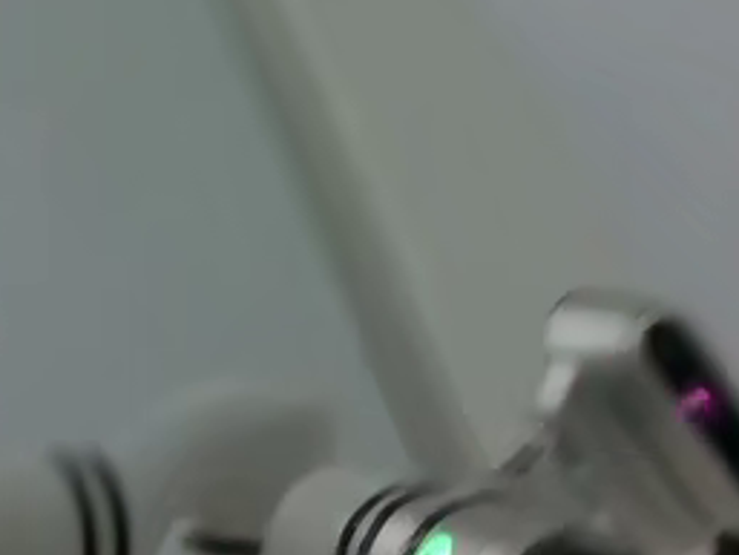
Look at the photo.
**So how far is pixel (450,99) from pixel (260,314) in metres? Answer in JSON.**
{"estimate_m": 0.37}

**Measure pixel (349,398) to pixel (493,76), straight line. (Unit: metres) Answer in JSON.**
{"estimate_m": 0.44}

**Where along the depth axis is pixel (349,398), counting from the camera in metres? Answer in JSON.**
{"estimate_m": 1.52}

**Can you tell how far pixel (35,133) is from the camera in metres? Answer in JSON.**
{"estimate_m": 1.55}

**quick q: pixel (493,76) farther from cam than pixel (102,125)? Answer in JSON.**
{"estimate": false}

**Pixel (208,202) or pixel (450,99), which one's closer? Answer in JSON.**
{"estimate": "pixel (450,99)"}

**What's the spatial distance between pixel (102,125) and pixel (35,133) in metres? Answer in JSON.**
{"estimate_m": 0.06}

